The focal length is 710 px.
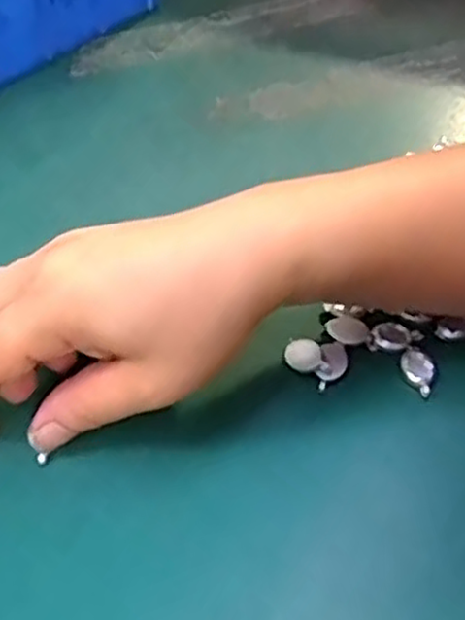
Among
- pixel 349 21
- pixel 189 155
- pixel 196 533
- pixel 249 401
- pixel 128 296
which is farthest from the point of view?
pixel 349 21

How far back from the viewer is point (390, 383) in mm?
298

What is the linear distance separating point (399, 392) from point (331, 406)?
3.0 centimetres

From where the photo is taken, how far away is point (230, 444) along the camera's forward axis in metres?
0.278

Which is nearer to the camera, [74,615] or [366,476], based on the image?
[74,615]

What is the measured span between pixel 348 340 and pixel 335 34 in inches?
10.75

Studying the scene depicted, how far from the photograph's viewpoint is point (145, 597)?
243 mm

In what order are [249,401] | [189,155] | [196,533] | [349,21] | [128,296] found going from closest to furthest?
[128,296] → [196,533] → [249,401] → [189,155] → [349,21]

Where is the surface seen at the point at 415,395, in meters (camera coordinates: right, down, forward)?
(0.075, 0.034, 0.294)

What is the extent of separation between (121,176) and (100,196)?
2.0 centimetres

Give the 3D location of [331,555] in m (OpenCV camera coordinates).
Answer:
(0.034, 0.083, 0.254)

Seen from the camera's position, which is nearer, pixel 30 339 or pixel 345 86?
pixel 30 339

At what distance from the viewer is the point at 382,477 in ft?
0.889

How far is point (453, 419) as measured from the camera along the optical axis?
0.287m

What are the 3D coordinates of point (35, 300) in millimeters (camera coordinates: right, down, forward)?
(-64, -3, 235)

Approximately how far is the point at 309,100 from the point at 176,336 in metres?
0.243

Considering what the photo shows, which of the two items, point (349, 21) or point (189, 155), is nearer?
point (189, 155)

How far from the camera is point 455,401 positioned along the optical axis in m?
0.292

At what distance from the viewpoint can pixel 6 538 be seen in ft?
0.843

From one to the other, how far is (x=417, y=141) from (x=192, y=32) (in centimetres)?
18.3

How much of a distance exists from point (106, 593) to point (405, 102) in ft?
1.056

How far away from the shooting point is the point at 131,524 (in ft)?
0.848

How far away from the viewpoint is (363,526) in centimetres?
26.0
